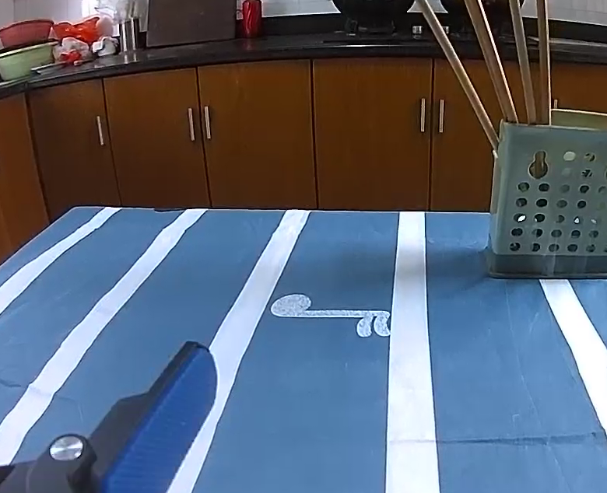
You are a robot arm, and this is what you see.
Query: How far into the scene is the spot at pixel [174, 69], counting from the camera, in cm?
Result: 146.6 cm
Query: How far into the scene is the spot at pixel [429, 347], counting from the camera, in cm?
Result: 32.8 cm
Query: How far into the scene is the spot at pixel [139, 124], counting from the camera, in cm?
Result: 156.8 cm
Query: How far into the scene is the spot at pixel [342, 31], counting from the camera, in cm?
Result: 175.6 cm
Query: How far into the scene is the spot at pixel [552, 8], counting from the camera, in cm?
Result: 165.2 cm
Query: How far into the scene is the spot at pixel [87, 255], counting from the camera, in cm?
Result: 49.7 cm
